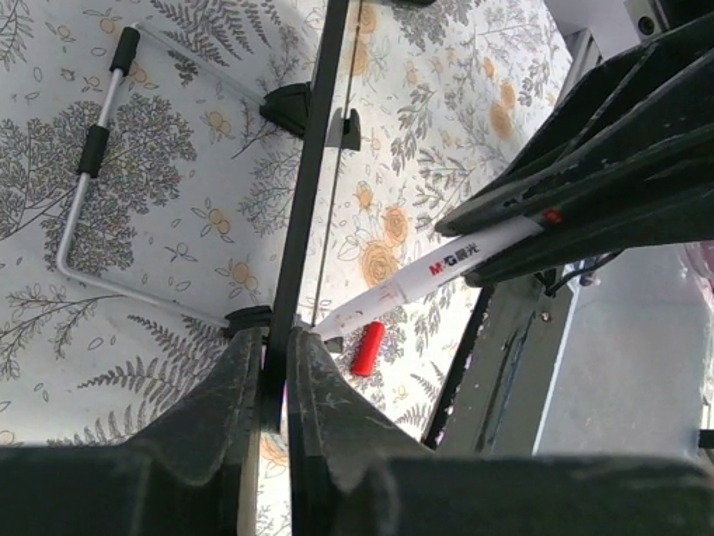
### Is point 49,355 at less than 20 inches from the camera? Answer in JSON.
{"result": true}

### How far into the scene is point 382,98, counting from the camera? Measure in inches. Answer in JSON.
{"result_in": 19.2}

### Need depth of point 438,414 from the camera. Measure in inches. Answer in JSON.
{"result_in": 19.0}

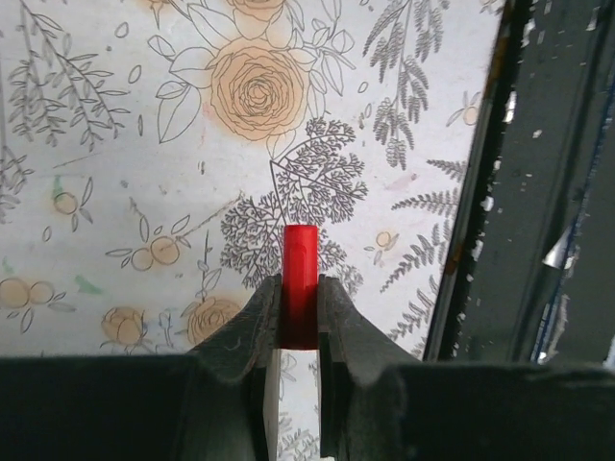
### Is point 231,63 at less than 4 inches from the camera? Answer in JSON.
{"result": false}

### How far into the scene is point 374,160, counting from the camera? Measure in inches. Answer in JSON.
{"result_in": 7.6}

### Need depth of point 9,56 from the camera. Measure in inches. Answer in JSON.
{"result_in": 5.8}

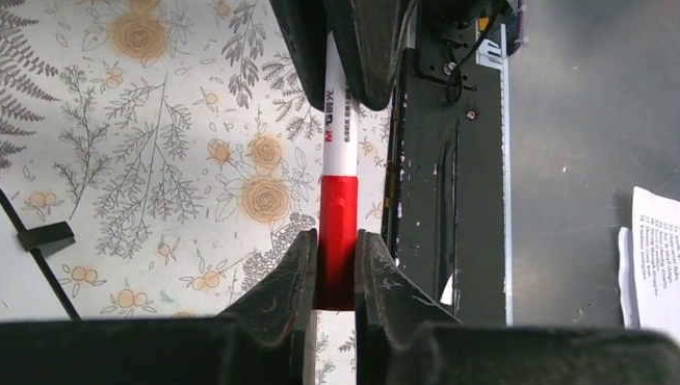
### Is point 439,47 at less than 11 inches from the camera? Answer in JSON.
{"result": false}

### How far into the scene is point 612,40, counting from the camera? Measure in inches. Answer in JSON.
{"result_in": 23.2}

### Need depth of point 281,181 from the camera. Measure in inches. Answer in JSON.
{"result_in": 15.3}

